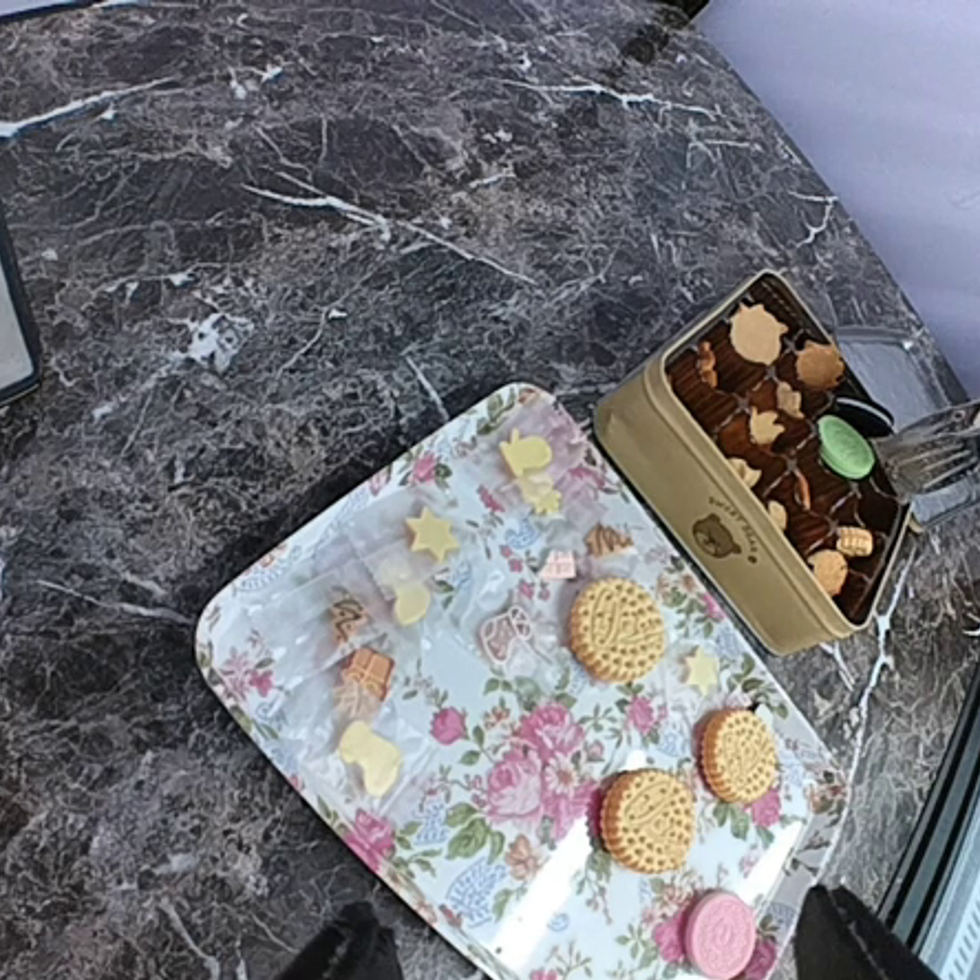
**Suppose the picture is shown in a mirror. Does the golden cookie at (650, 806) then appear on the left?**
yes

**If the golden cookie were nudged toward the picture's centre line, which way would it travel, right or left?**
left

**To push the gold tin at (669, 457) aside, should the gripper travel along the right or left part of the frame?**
right

